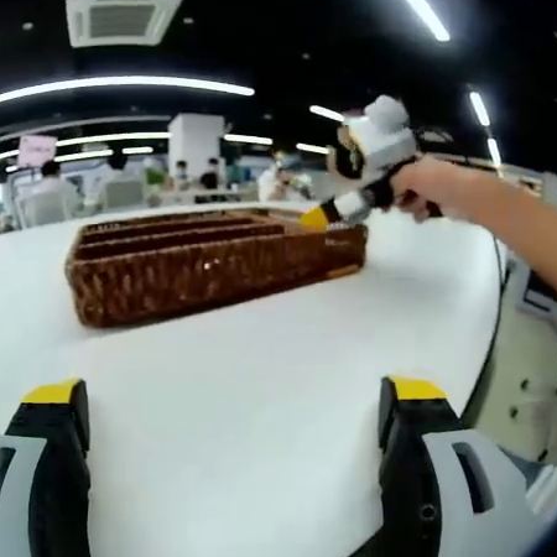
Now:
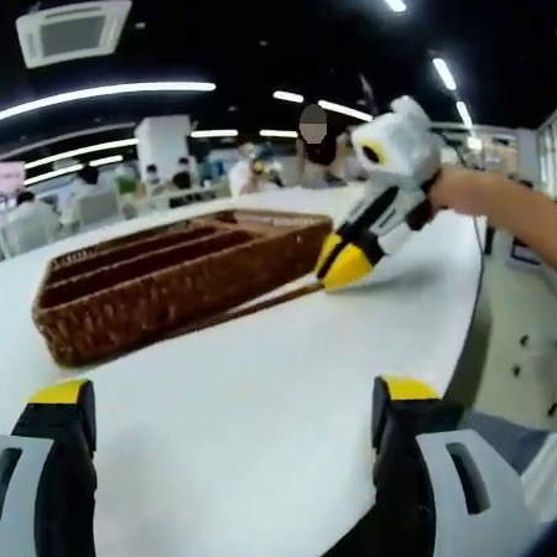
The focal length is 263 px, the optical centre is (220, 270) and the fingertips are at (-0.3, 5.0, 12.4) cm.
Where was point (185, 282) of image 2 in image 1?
[229, 260]
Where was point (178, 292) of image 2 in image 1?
[222, 269]
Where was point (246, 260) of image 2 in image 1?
[291, 249]
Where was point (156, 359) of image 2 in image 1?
[184, 333]
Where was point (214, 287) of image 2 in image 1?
[256, 272]
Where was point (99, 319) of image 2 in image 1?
[139, 282]
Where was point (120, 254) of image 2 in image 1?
[157, 228]
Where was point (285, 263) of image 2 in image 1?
[323, 260]
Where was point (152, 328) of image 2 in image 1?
[190, 301]
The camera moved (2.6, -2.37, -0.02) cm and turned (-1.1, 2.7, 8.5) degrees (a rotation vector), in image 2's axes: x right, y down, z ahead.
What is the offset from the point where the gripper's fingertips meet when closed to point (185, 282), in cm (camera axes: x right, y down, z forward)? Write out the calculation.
In image 1: (229, 260)
Lens distortion: small
With the camera's turn undone = (229, 260) rotated by (1.1, -2.7, -8.5) degrees = (215, 255)
Disparity in x = 215 - 185 = 30 px
Pixels from centre = 215 - 220 = -5 px
Depth = (focal length × move right - pixels from centre × move ahead) / disparity = (263 × 2.6 - (-5) × (-0.02)) / 30 = (683.8 - 0.1) / 30 = 683.7 / 30 = 22.8 cm
Right of the camera = (x - centre x) × depth / focal length = (185 - 220) × 22.8 / 263 = -3.0 cm
Down from the camera = (y - centre y) × depth / focal length = (282 - 270) × 22.8 / 263 = 1.0 cm
From the fingertips = (right, down, depth) - fingertips = (-3.0, 1.0, 22.8) - (-0.3, 5.0, 12.4) = (-2.7, -4.0, 10.4) cm
If I closed now, would that point be between the fingertips? no
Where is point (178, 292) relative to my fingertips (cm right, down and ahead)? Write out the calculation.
In image 1: (222, 269)
Lens distortion: small
With the camera's turn undone = (222, 269) rotated by (1.1, -2.7, -8.5) degrees = (209, 265)
Disparity in x = 209 - 178 = 31 px
Pixels from centre = 209 - 220 = -11 px
Depth = (focal length × move right - pixels from centre × move ahead) / disparity = (263 × 2.6 - (-11) × (-0.02)) / 31 = (683.8 - 0.22) / 31 = 683.58 / 31 = 22.1 cm
Right of the camera = (x - centre x) × depth / focal length = (178 - 220) × 22.1 / 263 = -3.5 cm
Down from the camera = (y - centre y) × depth / focal length = (292 - 270) × 22.1 / 263 = 1.8 cm
From the fingertips = (right, down, depth) - fingertips = (-3.5, 1.8, 22.1) - (-0.3, 5.0, 12.4) = (-3.2, -3.2, 9.7) cm
If I closed now, would that point be between the fingertips? no
